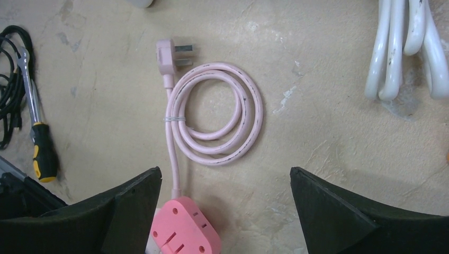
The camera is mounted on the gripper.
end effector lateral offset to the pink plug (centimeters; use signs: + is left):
3.7
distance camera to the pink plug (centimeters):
20.0
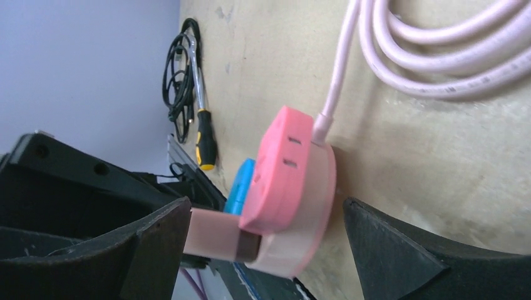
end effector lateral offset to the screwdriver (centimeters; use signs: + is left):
9.4
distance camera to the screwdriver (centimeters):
40.5
